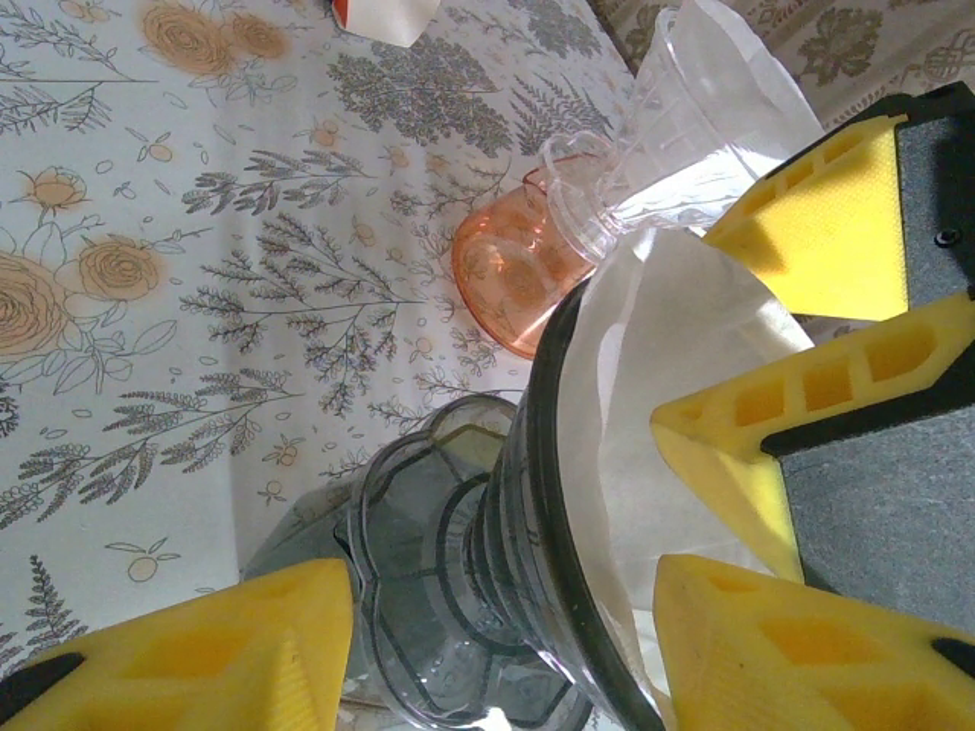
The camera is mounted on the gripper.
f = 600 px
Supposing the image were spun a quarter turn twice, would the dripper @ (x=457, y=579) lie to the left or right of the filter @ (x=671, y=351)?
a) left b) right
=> b) right
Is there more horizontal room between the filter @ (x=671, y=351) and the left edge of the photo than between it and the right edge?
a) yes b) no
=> a) yes
